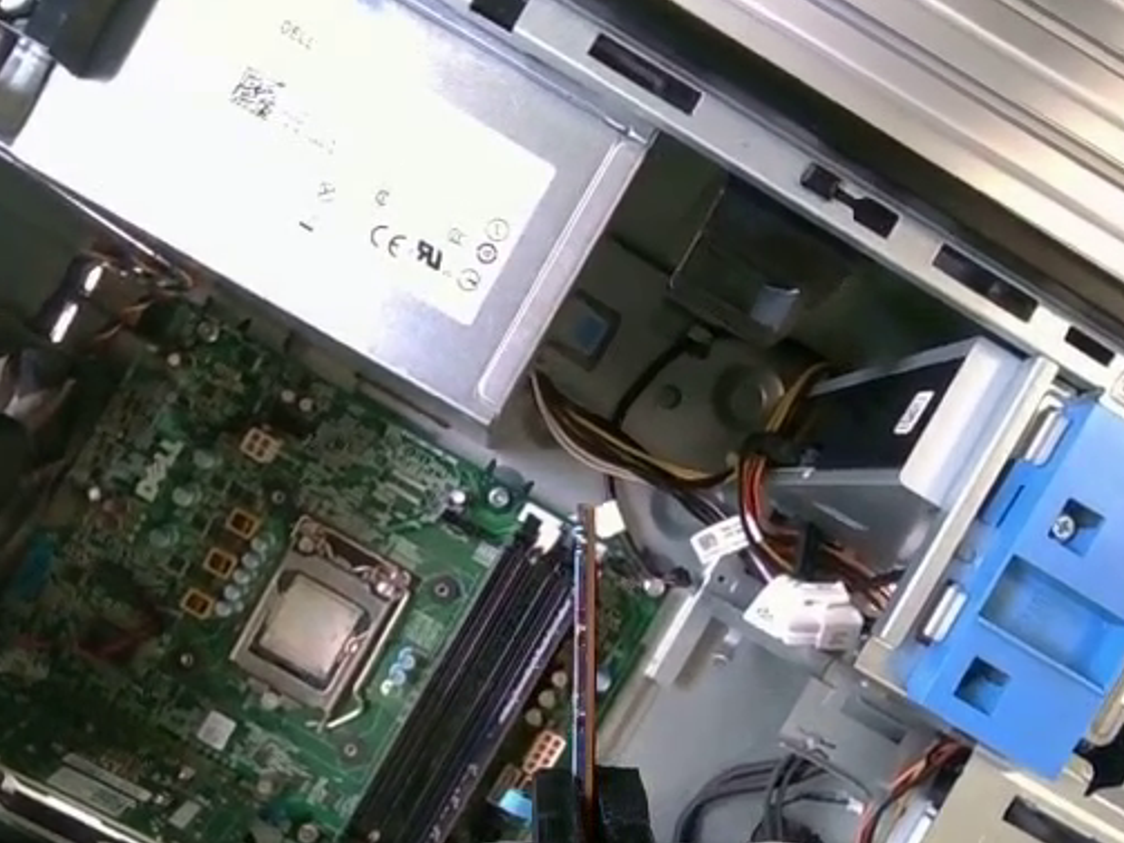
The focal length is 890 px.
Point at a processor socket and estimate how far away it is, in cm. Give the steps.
Pixel: (331, 600)
Opposite edges: (286, 697), (363, 548)
Size in the image = sqrt((363 - 286)^2 + (697 - 548)^2) = 168 px
True size ≈ 6.7 cm
Distance = focal length * true size / size in the image = 890 * 6.7 / 168 = 35.5 cm
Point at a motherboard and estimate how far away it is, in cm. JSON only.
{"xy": [269, 660], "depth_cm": 35.1}
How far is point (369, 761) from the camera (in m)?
0.360
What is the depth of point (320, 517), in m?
0.353
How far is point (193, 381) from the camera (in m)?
0.348
